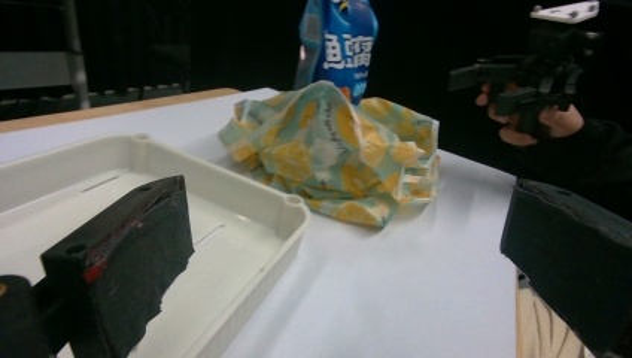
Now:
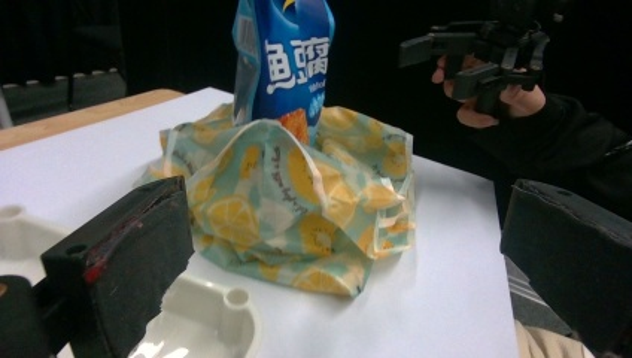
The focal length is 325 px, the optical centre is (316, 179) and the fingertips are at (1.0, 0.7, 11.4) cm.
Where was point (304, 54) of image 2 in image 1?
[352, 47]
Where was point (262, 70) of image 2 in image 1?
[321, 50]
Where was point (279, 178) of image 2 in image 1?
[329, 124]
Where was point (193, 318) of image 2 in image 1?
[256, 220]
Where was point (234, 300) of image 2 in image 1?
[292, 201]
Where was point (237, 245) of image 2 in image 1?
[291, 181]
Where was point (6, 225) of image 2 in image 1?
[138, 145]
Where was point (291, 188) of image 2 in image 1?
[337, 133]
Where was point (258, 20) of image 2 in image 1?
[322, 14]
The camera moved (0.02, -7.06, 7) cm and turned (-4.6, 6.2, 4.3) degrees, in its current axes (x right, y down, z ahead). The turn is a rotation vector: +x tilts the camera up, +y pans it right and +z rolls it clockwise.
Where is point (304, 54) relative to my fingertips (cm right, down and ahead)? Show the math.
Match in image 1: (352, 47)
Lens distortion: small
With the camera's turn undone = (352, 47) rotated by (4.6, -6.2, -4.3) degrees = (306, 15)
Disparity in y = 15 - 54 = -39 px
Pixels from centre = 15 - 179 = -164 px
Depth = (focal length · move down - pixels from centre · move ahead) / disparity = (325 · (-7.06) - (-164) · 7) / (-39) = (-2294.5 - (-1148)) / (-39) = -1146.5 / (-39) = 29.4 cm
Right of the camera = (x - centre x) · depth / focal length = (304 - 316) · 29.4 / 325 = -1.1 cm
Down from the camera = (y - centre y) · depth / focal length = (54 - 179) · 29.4 / 325 = -11.3 cm
From the fingertips = (right, down, depth) - fingertips = (-1.1, -11.3, 29.4) - (1.0, 0.7, 11.4) = (-2.1, -12.0, 18.0) cm
Between the fingers? no
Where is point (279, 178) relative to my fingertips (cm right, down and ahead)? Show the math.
Match in image 1: (329, 124)
Lens distortion: small
With the camera's turn undone = (329, 124) rotated by (4.6, -6.2, -4.3) degrees = (288, 97)
Disparity in y = 97 - 178 = -81 px
Pixels from centre = 97 - 179 = -82 px
Depth = (focal length · move down - pixels from centre · move ahead) / disparity = (325 · (-7.06) - (-82) · 7) / (-81) = (-2294.5 - (-574)) / (-81) = -1720.5 / (-81) = 21.2 cm
Right of the camera = (x - centre x) · depth / focal length = (279 - 316) · 21.2 / 325 = -2.4 cm
Down from the camera = (y - centre y) · depth / focal length = (178 - 179) · 21.2 / 325 = -0.1 cm
From the fingertips = (right, down, depth) - fingertips = (-2.4, -0.1, 21.2) - (1.0, 0.7, 11.4) = (-3.4, -0.8, 9.8) cm
Between the fingers? no
